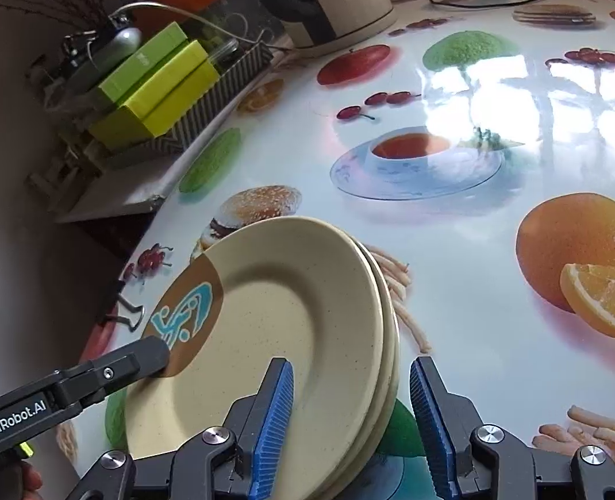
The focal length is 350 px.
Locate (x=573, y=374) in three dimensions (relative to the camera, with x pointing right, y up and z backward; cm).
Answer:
(9.6, -4.4, -9.6)

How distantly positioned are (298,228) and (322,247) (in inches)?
0.76

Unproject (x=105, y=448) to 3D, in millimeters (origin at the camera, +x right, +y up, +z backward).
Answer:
(-156, -141, -201)

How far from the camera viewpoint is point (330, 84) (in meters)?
0.326

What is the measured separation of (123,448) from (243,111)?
362 millimetres

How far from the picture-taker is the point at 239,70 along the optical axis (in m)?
0.468

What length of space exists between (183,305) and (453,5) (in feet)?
1.447

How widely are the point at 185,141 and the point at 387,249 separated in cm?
35.5

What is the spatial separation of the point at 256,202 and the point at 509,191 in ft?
0.576

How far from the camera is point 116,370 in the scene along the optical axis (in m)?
0.144

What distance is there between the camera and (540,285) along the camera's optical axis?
4.80 inches

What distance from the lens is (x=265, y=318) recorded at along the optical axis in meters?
0.164

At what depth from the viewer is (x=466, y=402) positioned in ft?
0.276

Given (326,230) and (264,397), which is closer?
(264,397)

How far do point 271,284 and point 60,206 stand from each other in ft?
2.659

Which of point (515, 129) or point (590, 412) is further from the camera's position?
point (515, 129)

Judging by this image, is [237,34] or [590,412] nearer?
[590,412]

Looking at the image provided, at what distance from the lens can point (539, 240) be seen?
13.3 cm

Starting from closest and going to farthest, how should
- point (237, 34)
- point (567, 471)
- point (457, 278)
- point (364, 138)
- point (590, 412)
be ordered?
point (567, 471)
point (590, 412)
point (457, 278)
point (364, 138)
point (237, 34)

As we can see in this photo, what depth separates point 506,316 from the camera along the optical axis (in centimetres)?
12.3

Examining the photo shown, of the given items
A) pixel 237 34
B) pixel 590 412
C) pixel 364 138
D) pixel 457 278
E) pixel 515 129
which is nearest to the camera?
pixel 590 412

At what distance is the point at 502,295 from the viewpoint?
5.09 inches

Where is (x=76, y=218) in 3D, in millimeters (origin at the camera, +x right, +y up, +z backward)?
(-527, 79, -676)
